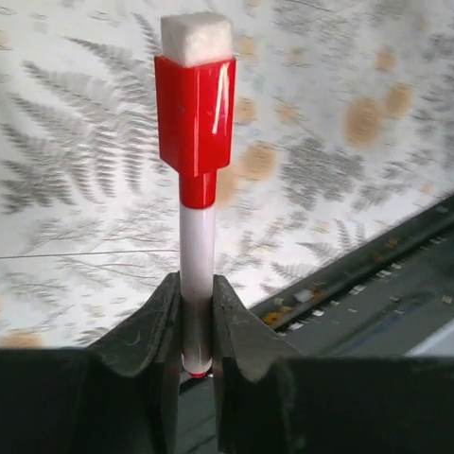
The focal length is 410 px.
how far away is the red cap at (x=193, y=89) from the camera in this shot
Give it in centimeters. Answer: 7.6
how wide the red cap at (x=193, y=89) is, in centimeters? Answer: 1.5
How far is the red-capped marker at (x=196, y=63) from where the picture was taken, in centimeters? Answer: 7.4
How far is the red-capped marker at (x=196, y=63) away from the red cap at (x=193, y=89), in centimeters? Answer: 0.5
